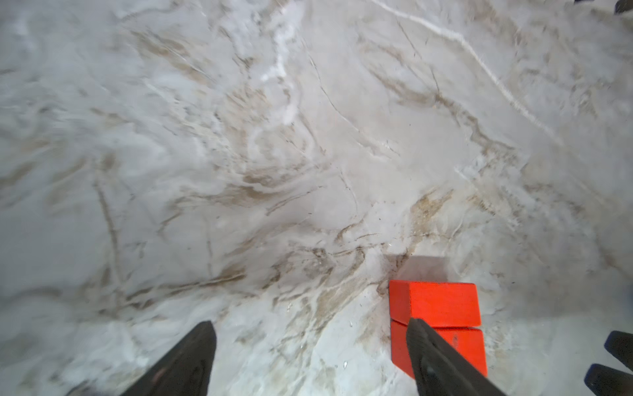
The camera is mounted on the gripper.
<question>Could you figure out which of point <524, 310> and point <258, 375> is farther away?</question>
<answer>point <524, 310></answer>
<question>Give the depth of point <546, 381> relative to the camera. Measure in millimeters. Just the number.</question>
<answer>202</answer>
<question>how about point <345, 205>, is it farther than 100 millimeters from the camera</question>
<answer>Yes.</answer>
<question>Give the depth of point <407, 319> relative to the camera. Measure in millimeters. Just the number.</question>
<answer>163</answer>
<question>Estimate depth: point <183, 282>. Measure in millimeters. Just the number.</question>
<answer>161</answer>
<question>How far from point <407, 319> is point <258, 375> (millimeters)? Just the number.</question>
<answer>113</answer>
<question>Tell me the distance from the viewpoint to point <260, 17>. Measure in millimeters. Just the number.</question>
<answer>226</answer>
